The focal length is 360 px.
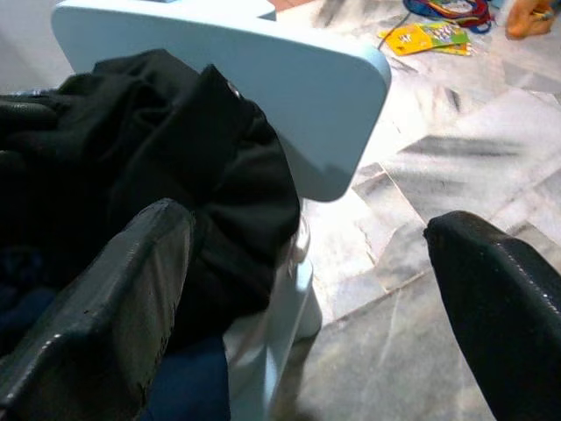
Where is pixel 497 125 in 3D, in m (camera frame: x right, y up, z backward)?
(0.646, 0.244, -1.054)

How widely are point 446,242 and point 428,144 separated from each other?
1.03m

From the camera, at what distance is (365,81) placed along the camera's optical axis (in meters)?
0.29

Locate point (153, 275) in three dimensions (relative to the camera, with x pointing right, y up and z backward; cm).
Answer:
(-2.6, -1.4, -7.2)

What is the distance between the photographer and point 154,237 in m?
0.07

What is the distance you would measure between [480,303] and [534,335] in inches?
0.58

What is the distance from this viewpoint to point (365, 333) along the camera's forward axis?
75.0cm

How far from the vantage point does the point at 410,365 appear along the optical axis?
2.329 ft

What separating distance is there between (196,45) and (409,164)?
0.79 m

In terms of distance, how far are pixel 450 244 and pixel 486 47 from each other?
1490 mm

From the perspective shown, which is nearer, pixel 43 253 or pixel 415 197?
pixel 43 253

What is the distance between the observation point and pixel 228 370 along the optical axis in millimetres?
208

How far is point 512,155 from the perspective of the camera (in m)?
0.99

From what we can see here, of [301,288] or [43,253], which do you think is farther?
[301,288]

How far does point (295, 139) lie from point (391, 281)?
22.08 inches

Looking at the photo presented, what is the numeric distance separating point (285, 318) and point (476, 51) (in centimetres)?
125.0

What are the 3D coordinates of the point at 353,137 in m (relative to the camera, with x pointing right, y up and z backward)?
(0.068, 0.065, -0.330)

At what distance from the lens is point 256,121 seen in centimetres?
25.4

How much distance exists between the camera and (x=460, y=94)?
1.14 metres

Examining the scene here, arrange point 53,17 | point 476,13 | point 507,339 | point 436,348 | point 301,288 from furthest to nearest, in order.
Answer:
point 476,13, point 436,348, point 301,288, point 53,17, point 507,339

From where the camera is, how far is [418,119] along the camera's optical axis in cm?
108.1

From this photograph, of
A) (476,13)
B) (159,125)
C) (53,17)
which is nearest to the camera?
(159,125)

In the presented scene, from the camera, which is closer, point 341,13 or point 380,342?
point 380,342
